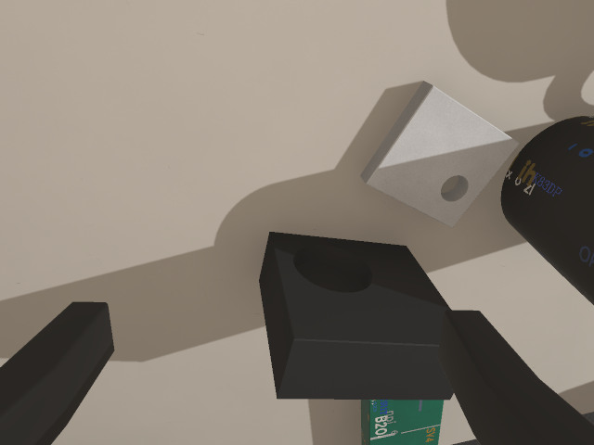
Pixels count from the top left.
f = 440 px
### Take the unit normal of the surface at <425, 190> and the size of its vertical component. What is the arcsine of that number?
90 degrees

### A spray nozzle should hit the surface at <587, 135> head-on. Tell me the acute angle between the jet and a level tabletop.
3 degrees

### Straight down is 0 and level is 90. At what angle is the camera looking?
31 degrees

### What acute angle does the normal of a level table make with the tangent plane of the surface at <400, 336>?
0 degrees

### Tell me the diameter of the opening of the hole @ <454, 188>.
0.015 metres

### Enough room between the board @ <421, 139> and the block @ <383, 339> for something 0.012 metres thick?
yes

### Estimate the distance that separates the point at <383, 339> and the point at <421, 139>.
0.099 metres

